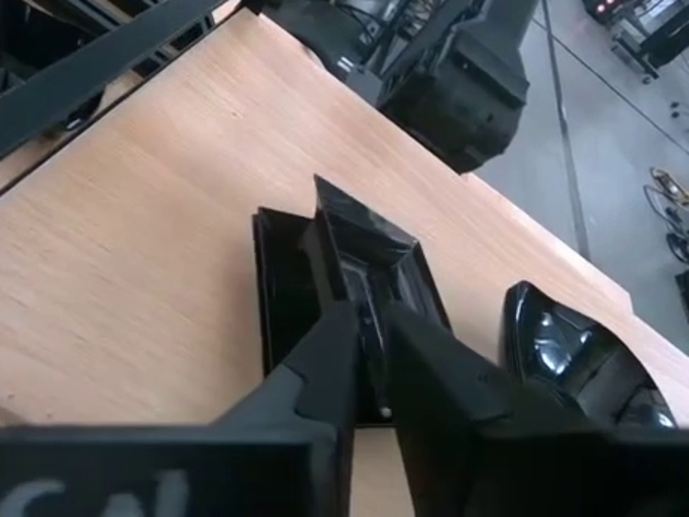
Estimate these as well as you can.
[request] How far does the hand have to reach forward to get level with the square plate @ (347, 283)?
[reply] 2.4 cm.
